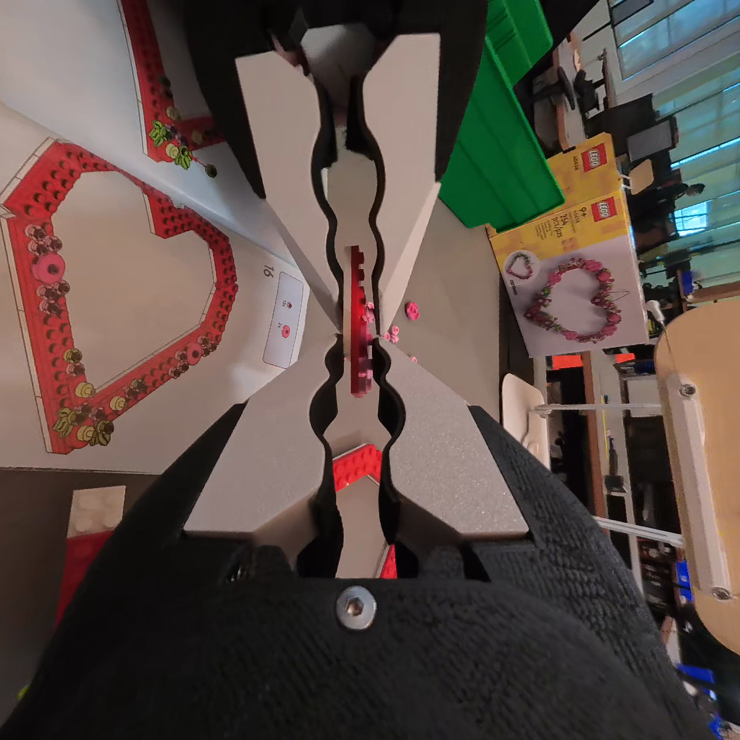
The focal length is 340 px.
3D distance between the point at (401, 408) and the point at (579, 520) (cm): 4.6
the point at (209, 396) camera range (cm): 16.2
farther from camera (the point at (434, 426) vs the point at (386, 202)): point at (386, 202)
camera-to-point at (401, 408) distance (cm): 9.5
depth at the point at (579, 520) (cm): 6.7
